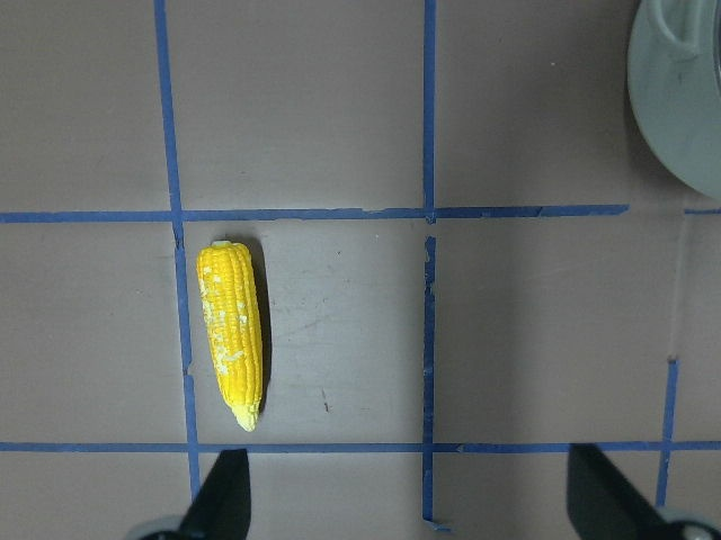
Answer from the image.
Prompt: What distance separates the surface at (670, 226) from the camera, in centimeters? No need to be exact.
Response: Around 49 centimeters

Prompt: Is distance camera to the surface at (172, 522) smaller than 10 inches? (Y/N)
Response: N

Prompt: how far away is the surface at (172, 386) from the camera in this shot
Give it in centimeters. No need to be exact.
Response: Around 52 centimeters

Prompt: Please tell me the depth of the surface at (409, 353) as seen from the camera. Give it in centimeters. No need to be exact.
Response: Around 51 centimeters

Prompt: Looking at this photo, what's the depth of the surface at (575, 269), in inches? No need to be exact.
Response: Around 19 inches

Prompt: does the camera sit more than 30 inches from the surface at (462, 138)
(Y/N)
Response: N

